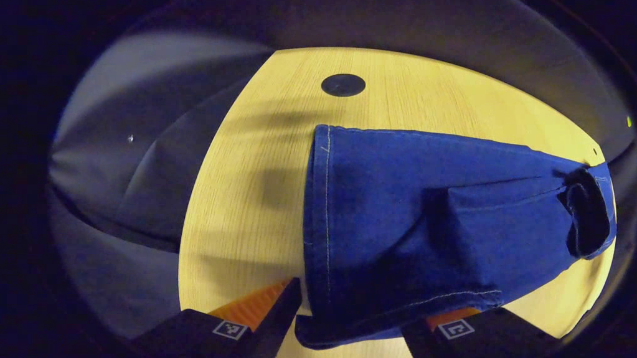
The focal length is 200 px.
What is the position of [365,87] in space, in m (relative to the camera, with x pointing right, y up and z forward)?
(0.055, 0.132, 0.222)

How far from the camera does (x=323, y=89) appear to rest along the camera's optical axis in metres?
0.225

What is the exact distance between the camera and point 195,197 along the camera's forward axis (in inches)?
7.26

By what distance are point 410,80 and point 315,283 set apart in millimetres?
293

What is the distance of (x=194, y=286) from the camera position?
0.481 feet

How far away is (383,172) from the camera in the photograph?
17.2cm

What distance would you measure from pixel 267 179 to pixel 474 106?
289mm

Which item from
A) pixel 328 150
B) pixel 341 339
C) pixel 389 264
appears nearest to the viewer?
pixel 341 339

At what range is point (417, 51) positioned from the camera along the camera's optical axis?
24.5 cm

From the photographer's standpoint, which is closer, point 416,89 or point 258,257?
point 258,257

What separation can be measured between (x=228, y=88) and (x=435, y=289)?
0.429 meters

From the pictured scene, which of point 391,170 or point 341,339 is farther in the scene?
point 391,170

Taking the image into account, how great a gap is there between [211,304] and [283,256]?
10.3 cm

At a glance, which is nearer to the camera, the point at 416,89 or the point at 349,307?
the point at 349,307

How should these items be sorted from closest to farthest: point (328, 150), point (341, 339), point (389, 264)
point (341, 339) → point (389, 264) → point (328, 150)

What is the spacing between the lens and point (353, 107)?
0.210m

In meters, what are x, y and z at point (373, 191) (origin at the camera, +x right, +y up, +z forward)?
(0.047, -0.012, 0.166)

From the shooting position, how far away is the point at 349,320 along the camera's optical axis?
0.363 ft

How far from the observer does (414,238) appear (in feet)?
0.477

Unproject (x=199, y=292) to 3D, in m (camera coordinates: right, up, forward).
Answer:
(-0.127, -0.124, 0.144)

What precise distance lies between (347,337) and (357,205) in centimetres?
12.2

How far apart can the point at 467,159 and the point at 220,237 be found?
0.266 m

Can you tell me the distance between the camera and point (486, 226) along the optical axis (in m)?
0.132
